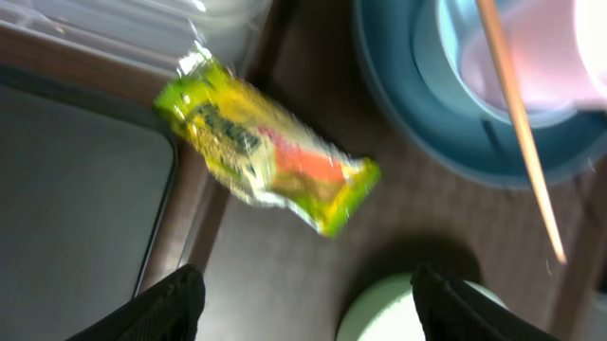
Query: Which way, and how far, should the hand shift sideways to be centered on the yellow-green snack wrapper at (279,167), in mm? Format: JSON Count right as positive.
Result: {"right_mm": -15}
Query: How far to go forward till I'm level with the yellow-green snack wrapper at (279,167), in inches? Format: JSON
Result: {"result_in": 3.6}
